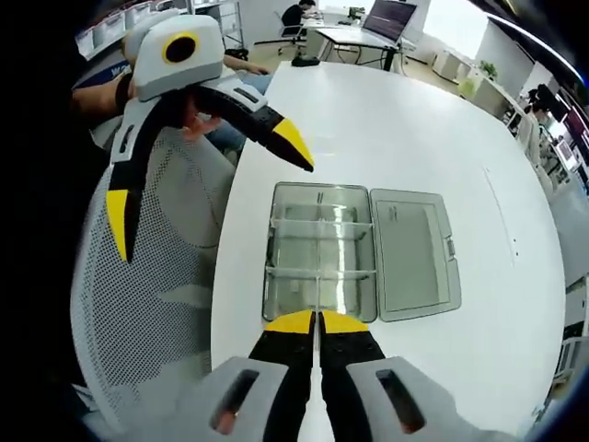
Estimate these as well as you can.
What's the distance from my viewpoint to the surface at (x=236, y=118) (millimetres)?
Answer:
141
Depth of the surface at (x=209, y=283) from the viewer (millimetres)?
Answer:
253
Looking at this photo, what's the depth of the surface at (x=223, y=299) (millimetres)?
Answer:
218
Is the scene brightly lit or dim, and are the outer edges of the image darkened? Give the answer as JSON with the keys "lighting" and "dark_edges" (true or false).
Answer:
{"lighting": "bright", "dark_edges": true}
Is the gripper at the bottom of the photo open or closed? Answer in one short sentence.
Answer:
The gripper at the bottom is closed, with its two fingertips together.
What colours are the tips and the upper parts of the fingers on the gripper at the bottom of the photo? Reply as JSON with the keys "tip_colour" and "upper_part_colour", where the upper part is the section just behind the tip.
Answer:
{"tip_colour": "yellow", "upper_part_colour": "black"}
